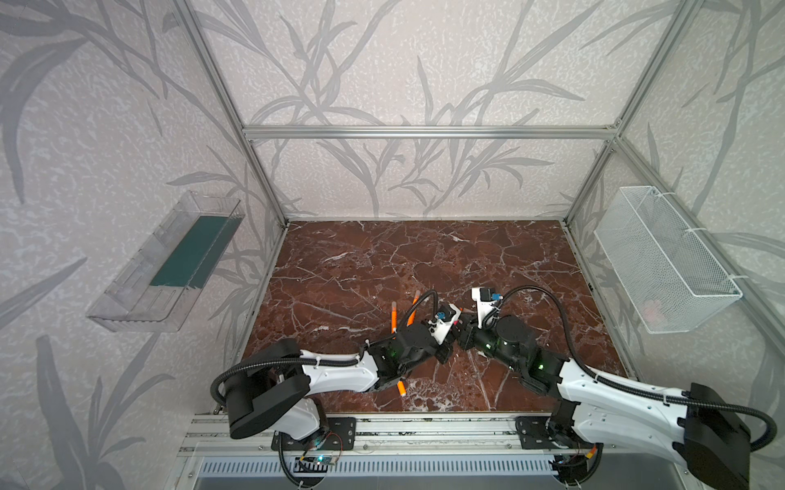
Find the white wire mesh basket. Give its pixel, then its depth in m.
(675, 286), 0.635 m
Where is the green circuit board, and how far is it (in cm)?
(321, 459), 71.9 cm
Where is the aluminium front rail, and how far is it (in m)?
(378, 436), 0.763 m
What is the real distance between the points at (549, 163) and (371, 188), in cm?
66.5
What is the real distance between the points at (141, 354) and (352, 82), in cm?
84.3
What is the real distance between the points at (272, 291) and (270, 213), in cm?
34.4
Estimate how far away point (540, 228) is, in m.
1.217
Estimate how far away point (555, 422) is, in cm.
66.0
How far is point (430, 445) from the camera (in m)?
0.739
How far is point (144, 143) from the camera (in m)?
0.640
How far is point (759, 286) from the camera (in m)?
0.596
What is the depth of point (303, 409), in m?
0.588
